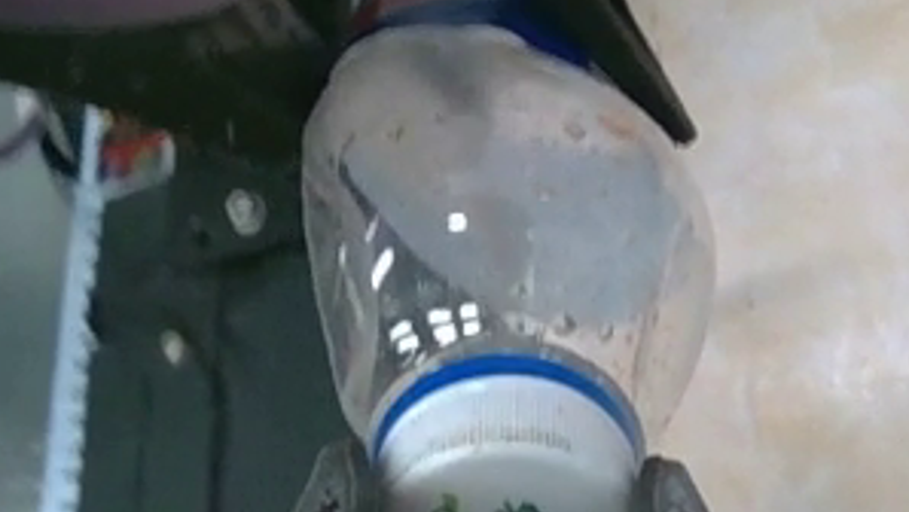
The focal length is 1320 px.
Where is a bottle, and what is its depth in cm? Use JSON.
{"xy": [501, 208], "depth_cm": 16.2}
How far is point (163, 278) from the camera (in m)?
0.467
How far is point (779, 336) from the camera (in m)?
0.385
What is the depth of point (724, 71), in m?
0.435
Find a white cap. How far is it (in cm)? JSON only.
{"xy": [510, 458], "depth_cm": 13.1}
